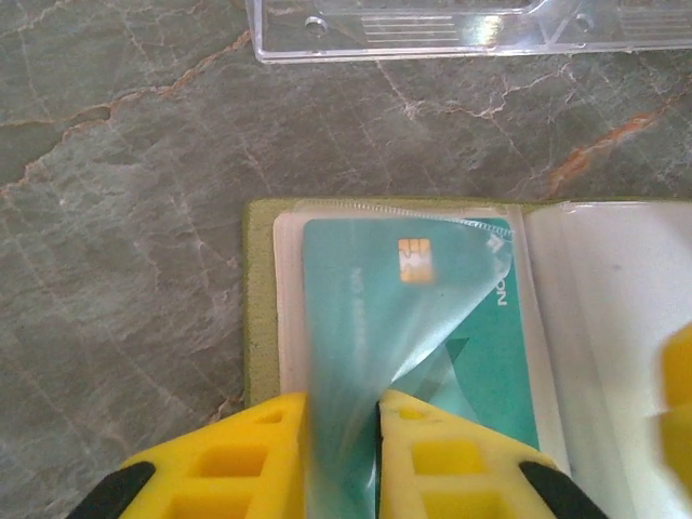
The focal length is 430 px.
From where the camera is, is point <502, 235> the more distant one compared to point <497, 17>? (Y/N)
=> N.
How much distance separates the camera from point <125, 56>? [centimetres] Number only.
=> 11.6
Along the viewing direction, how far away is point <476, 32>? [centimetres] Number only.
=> 14.1
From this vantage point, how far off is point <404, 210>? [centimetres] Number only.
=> 11.0
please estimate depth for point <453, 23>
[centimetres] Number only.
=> 14.1
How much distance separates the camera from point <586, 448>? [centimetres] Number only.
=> 10.0
